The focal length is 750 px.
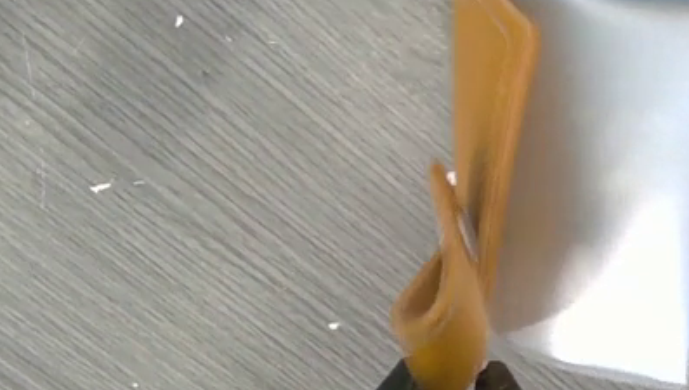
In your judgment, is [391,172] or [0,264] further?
[0,264]

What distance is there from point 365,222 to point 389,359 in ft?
0.152

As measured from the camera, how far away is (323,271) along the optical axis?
0.223m

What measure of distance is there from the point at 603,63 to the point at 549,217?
0.038 meters

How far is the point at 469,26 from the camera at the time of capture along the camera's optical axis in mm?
163

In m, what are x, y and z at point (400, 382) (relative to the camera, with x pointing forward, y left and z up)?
(0.123, -0.009, -0.031)

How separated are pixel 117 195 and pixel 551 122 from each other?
0.128 meters

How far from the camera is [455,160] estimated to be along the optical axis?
0.600ft

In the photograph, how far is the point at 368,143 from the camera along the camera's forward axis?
0.204m

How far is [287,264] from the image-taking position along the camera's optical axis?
0.226 meters

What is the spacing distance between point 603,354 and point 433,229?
0.057m

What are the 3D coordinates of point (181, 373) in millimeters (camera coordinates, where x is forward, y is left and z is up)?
(254, 53, -59)

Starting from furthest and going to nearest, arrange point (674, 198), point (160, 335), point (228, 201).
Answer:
point (160, 335) > point (228, 201) > point (674, 198)

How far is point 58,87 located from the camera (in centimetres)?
22.3

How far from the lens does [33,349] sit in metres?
0.266

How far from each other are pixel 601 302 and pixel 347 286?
0.248ft

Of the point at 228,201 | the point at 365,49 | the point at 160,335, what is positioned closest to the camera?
the point at 365,49

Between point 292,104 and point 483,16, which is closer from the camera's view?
point 483,16

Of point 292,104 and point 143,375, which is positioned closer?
point 292,104

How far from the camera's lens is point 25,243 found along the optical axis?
24.9 cm

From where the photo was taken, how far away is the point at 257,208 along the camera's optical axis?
0.221 metres

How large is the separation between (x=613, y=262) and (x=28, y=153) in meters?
0.168

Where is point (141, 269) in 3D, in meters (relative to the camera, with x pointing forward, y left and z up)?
(0.241, 0.061, -0.024)
